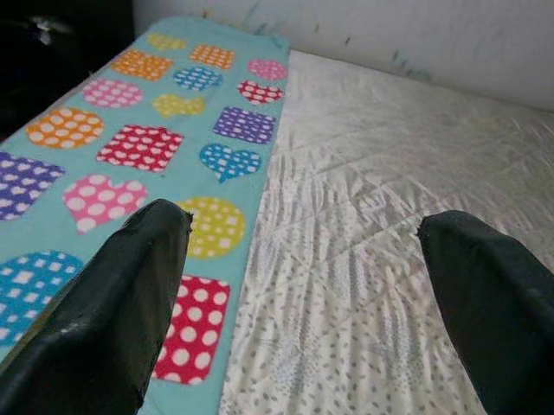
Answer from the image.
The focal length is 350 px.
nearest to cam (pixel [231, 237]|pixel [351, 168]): pixel [231, 237]
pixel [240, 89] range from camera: 934 millimetres
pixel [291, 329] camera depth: 467 millimetres
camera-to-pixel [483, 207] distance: 758 millimetres
